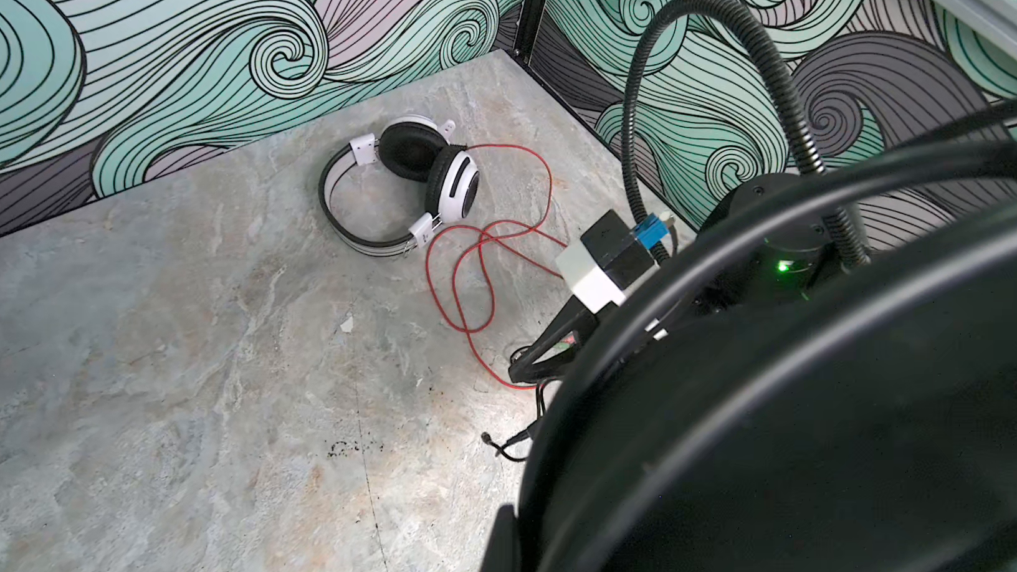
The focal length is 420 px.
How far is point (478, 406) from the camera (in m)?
0.520
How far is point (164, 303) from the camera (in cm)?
48.4
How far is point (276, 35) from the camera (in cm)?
56.4
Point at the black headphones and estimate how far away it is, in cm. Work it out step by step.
Location: (416, 152)
Edge pixels: (370, 133), (428, 242)
Apparent size = √((428 − 370)² + (242 − 133)²) = 123 px
Real size ≈ 17.3 cm
Distance = focal length × real size ÷ apparent size = 420 × 17.3 ÷ 123 = 59.1 cm
